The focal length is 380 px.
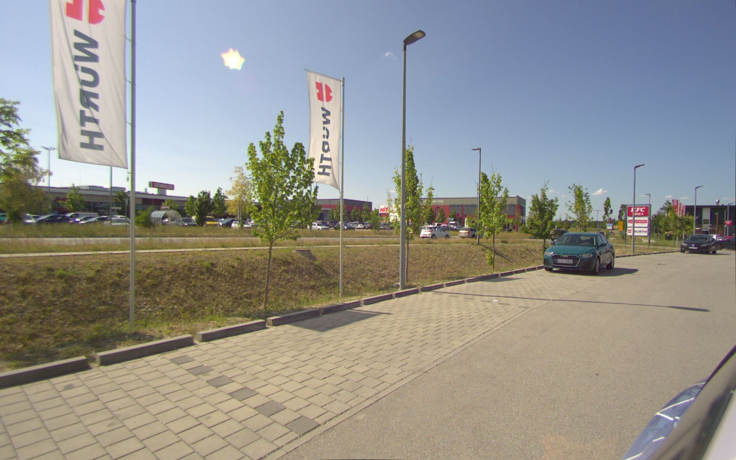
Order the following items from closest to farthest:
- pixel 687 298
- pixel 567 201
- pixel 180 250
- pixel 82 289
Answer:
1. pixel 687 298
2. pixel 82 289
3. pixel 180 250
4. pixel 567 201

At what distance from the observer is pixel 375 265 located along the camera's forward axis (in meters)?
17.9

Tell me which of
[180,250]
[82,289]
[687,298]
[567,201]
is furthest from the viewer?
[567,201]

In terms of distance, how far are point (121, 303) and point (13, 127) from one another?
5.22 metres

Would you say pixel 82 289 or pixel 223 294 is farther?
pixel 223 294

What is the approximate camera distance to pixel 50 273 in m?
9.53

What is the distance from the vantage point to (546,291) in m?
9.07

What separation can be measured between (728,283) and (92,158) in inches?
663

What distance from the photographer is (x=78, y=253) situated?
11546mm

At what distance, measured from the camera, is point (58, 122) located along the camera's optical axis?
8433 millimetres

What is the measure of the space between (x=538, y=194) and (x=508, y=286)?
59.7 feet

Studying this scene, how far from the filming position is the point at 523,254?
1168 inches

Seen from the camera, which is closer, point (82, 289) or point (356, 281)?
point (82, 289)

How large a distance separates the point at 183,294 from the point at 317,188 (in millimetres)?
4908

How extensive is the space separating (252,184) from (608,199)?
61.4m

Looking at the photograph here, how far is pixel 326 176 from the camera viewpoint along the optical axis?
14.0 meters

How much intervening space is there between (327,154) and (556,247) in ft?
29.2

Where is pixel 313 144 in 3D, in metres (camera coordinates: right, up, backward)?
(-1.72, 2.73, -13.27)

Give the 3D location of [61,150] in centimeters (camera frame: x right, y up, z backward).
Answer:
(-679, 162, -856)

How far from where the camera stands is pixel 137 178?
893 centimetres

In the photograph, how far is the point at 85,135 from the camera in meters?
8.62

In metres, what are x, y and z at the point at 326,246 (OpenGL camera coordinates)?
(-1.79, -0.99, -18.58)

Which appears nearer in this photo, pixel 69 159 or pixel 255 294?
pixel 69 159
